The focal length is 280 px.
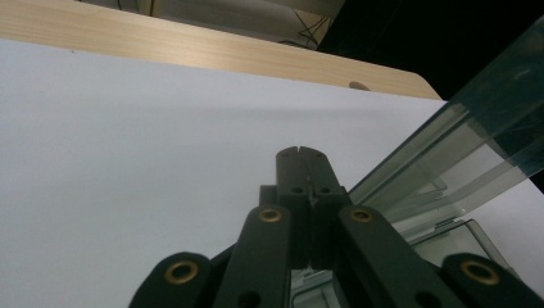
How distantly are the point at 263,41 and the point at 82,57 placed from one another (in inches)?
9.09

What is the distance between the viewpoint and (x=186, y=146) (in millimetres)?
199

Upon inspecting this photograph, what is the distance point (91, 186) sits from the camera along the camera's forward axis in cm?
15.6

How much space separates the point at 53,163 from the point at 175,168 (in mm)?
66

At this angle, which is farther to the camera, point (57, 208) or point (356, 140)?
point (356, 140)

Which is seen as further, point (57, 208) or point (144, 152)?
point (144, 152)

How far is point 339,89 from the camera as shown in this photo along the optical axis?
1.136ft

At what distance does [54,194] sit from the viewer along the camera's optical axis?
146 mm

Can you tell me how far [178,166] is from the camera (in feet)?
0.615

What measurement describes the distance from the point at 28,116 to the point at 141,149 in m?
0.064

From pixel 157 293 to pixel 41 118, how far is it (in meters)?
0.169

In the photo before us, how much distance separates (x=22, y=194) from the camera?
0.140 m

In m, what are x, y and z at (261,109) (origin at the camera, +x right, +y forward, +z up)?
(-0.010, 0.258, 0.041)

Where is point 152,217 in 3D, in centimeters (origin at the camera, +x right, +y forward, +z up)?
(-7.0, 16.1, -3.7)

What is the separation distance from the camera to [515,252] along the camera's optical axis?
309mm

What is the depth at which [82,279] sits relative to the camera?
131mm

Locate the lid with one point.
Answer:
(474,128)

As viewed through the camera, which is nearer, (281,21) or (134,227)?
(134,227)
